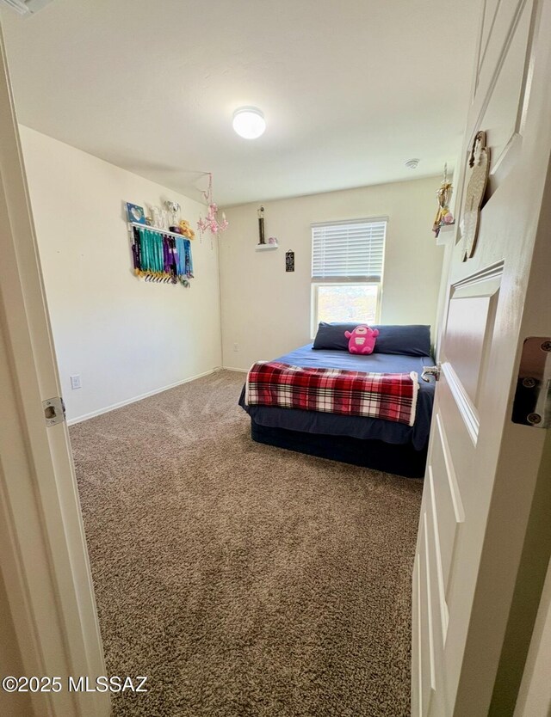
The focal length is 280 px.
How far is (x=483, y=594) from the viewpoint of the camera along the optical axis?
0.35 metres

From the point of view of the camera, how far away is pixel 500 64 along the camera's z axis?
1.80 ft

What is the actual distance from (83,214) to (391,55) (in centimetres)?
273

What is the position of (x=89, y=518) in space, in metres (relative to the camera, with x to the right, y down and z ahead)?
(-1.06, 0.92, 1.63)

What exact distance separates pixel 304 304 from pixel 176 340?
186 centimetres

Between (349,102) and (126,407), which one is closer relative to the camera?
(349,102)

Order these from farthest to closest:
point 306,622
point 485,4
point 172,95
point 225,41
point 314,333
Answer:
point 314,333 > point 172,95 > point 225,41 > point 306,622 > point 485,4

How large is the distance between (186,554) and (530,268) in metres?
1.68

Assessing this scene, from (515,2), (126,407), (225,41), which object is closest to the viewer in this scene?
(515,2)

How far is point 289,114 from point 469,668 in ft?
9.23

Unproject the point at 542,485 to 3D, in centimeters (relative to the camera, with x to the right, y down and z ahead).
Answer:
(29, 14, 30)

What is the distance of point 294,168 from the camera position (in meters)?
2.99

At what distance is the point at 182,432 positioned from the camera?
8.63 ft

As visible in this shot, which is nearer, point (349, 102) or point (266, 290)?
point (349, 102)

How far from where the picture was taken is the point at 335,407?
6.58 ft

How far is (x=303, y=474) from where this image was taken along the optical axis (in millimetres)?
2014

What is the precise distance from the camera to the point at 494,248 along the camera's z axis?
17.9 inches

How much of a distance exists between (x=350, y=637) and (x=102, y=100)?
3273mm

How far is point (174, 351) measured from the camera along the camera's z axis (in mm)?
3910

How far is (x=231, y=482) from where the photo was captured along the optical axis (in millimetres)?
1928

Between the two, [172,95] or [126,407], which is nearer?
[172,95]

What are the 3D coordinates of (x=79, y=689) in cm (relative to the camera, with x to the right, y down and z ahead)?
(-46, 78, 67)

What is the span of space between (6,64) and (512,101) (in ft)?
2.84
